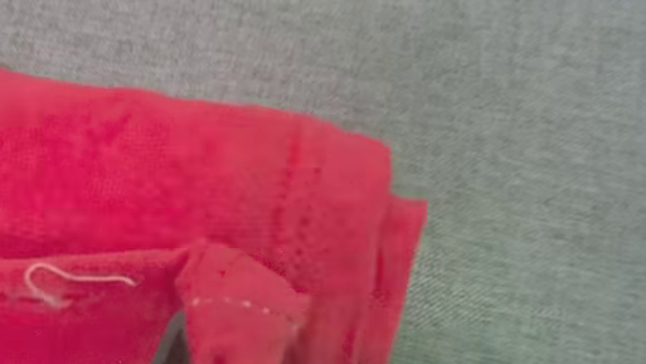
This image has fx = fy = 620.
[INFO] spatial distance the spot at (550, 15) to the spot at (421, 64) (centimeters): 3.2
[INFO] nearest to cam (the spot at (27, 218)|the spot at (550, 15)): spot at (27, 218)
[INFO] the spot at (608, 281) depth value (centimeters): 13.8
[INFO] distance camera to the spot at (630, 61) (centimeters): 15.6
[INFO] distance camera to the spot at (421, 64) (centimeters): 14.9
